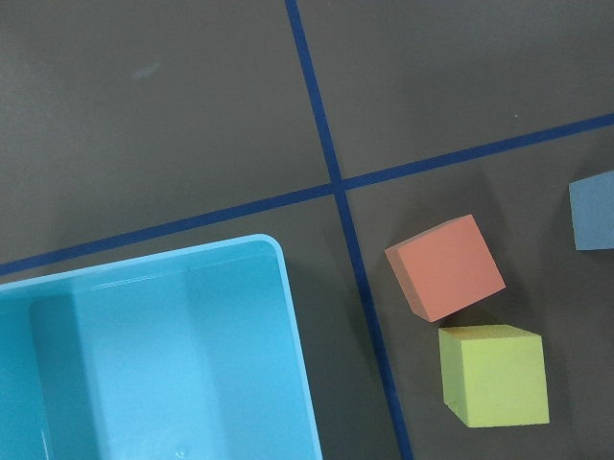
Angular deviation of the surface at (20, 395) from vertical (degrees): 11
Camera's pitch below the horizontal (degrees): 87
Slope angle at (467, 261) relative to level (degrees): 1
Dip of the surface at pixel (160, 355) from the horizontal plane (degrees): 0
